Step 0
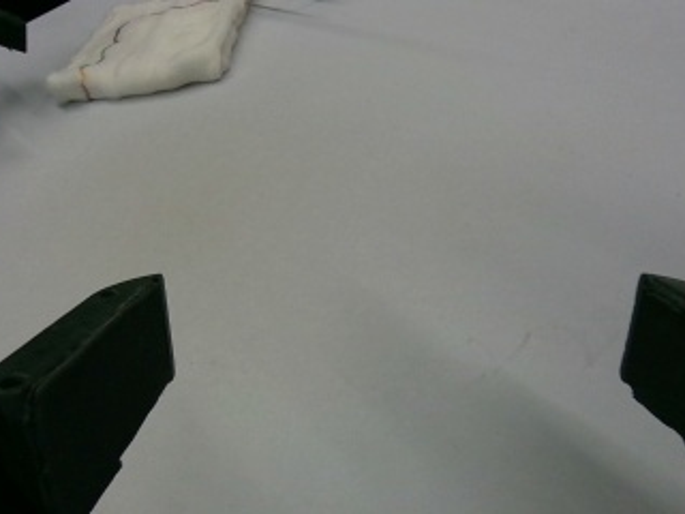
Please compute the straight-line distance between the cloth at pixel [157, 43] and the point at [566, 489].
about 35.8cm
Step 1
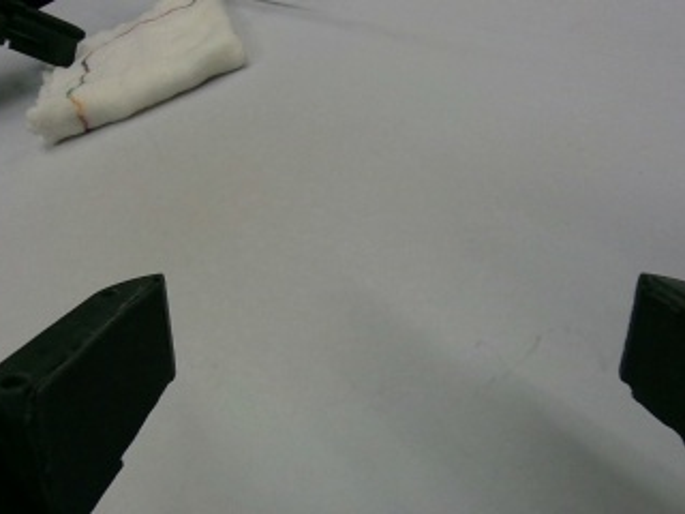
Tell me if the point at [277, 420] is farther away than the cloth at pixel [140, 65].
no
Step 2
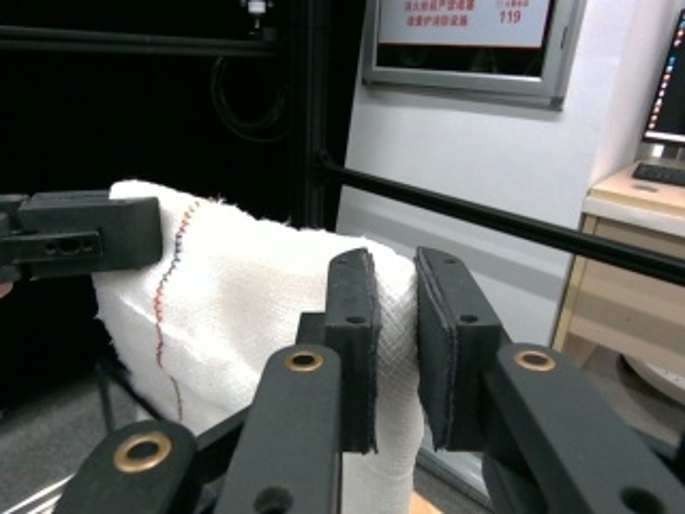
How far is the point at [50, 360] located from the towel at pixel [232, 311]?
about 145.7cm
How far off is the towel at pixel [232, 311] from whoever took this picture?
about 15.1cm
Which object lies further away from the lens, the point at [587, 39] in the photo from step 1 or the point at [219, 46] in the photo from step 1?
the point at [219, 46] in the photo from step 1
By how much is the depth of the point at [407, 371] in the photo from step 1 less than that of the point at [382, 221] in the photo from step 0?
4.8cm
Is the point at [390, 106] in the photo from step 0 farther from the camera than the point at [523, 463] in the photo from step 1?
yes
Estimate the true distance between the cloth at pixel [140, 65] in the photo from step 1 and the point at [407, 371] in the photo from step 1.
about 27.3cm
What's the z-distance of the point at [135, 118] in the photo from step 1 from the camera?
about 29.5cm
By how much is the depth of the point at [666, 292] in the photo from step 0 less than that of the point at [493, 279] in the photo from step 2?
129.1cm
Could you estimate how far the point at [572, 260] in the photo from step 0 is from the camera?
about 16.0cm
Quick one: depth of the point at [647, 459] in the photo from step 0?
about 11.8cm
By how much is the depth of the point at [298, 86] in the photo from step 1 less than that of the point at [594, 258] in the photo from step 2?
59.7cm
